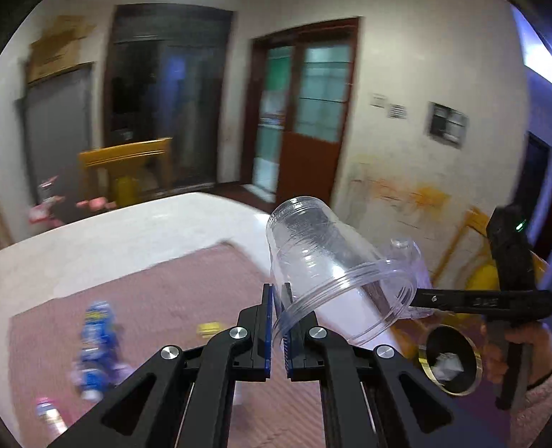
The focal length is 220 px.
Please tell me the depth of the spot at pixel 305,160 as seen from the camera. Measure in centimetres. Roughly 205.3 cm.
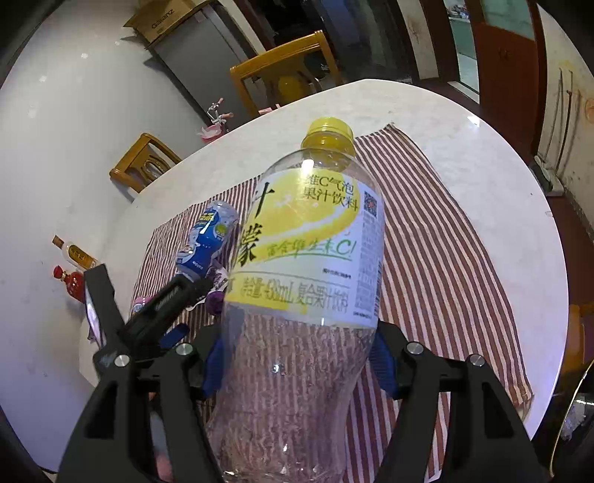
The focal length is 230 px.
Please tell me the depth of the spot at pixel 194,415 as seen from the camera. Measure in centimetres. Roughly 4.1 cm.
